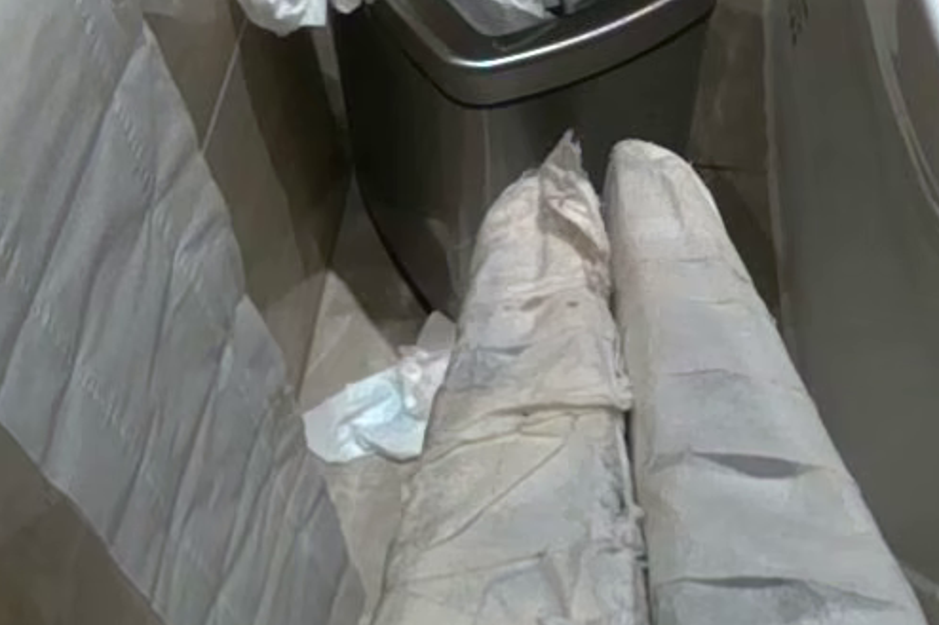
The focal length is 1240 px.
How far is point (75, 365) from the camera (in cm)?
27.2
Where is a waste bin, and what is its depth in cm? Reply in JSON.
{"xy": [481, 78], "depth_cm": 65.6}
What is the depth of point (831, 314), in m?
0.787
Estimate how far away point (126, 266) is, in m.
0.296
